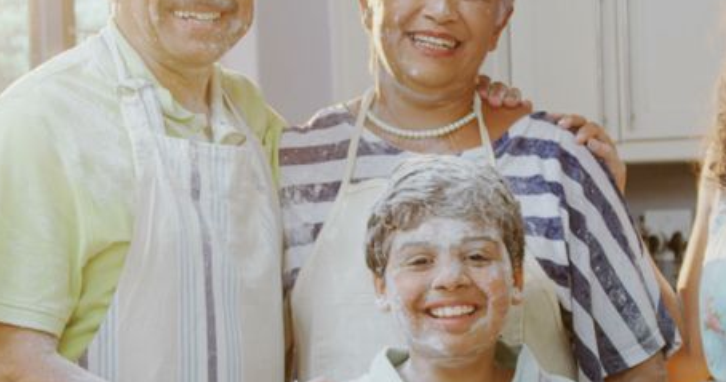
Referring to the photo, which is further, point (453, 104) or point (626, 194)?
point (626, 194)

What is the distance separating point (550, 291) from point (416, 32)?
33cm

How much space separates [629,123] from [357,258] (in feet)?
6.42

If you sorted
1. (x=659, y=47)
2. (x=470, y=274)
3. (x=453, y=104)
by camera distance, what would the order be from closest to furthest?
(x=470, y=274) < (x=453, y=104) < (x=659, y=47)

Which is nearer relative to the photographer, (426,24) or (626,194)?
(426,24)

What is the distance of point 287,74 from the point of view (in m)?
3.53

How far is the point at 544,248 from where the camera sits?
5.67 feet

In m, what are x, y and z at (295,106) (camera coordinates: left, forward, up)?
(0.15, 3.54, 0.19)

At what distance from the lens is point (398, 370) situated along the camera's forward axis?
62.9 inches

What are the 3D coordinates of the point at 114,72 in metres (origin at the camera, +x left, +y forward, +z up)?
(0.27, 1.73, 0.13)

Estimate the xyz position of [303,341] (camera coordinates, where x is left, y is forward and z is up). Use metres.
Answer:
(0.07, 1.76, -0.17)

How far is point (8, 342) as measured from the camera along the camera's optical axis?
1.60 meters

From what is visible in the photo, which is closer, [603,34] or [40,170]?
[40,170]

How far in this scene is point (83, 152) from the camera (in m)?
1.66

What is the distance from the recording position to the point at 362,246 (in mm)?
1713

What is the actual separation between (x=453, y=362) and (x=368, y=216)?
19 cm

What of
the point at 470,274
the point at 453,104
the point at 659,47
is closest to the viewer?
the point at 470,274

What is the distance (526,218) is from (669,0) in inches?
74.8

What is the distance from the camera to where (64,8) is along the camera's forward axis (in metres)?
3.30

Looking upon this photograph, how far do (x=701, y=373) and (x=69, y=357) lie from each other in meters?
0.79

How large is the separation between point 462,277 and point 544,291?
0.23m

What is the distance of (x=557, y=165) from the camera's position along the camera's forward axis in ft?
5.77

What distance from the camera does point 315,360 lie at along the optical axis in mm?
1723
